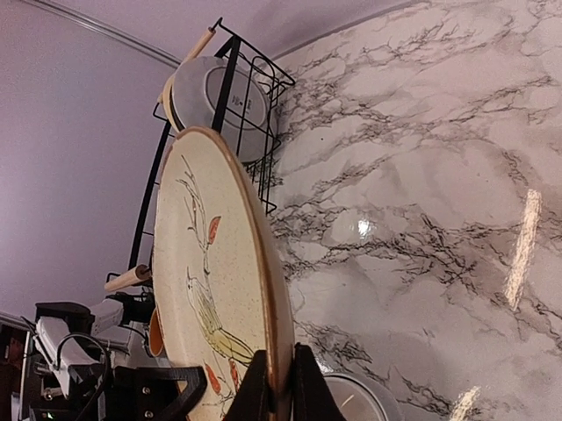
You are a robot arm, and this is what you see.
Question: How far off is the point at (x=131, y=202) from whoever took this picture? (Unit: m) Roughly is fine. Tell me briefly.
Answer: The estimated depth of the point at (x=131, y=202) from the camera is 0.91m.

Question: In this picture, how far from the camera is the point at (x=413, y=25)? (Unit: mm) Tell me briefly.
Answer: Looking through the camera, the point at (x=413, y=25) is about 355mm away.

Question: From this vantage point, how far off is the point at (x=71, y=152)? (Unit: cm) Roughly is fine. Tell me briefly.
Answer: The point at (x=71, y=152) has a depth from the camera of 78cm.

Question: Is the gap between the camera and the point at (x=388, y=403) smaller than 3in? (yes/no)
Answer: No

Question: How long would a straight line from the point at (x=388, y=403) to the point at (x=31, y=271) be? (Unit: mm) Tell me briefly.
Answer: The point at (x=31, y=271) lies at a distance from the point at (x=388, y=403) of about 1013mm.

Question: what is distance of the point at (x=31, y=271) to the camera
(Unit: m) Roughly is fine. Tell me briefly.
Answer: The point at (x=31, y=271) is at a depth of 0.73m.

